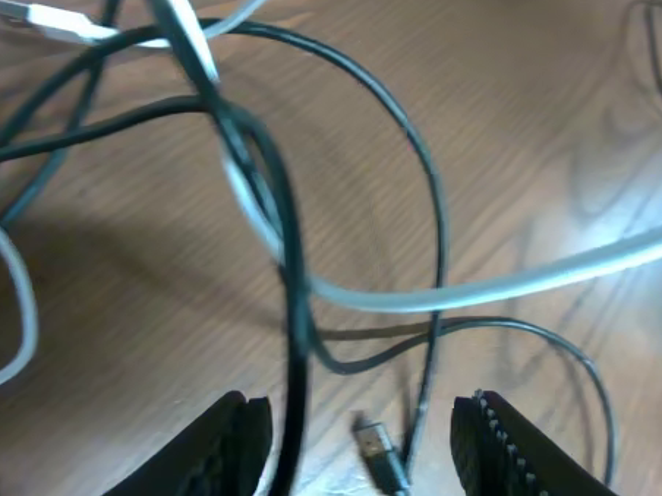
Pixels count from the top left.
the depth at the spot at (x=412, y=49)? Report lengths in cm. 30.1 cm
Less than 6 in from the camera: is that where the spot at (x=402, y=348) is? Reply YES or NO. NO
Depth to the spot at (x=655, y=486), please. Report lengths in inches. 10.9 in
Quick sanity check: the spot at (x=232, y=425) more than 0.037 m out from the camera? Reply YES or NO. YES
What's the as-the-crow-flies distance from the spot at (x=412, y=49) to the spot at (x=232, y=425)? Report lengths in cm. 28.1 cm
